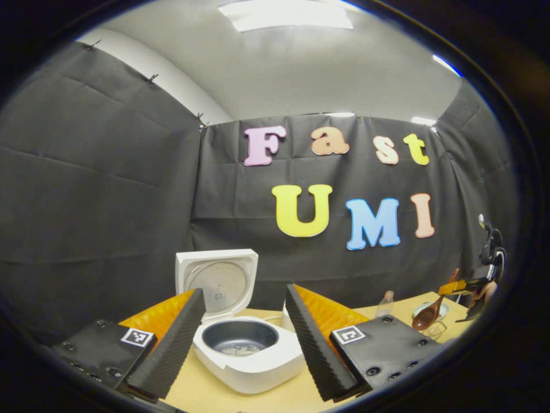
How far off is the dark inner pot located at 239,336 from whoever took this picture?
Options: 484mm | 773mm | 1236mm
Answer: 484mm
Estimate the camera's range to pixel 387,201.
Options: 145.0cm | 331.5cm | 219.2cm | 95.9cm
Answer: 95.9cm
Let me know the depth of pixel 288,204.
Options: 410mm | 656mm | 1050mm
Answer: 1050mm
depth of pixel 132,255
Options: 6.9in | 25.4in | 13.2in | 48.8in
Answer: 25.4in
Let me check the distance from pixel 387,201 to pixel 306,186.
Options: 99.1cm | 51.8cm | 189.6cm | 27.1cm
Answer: 51.8cm
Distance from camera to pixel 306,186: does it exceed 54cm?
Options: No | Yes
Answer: Yes
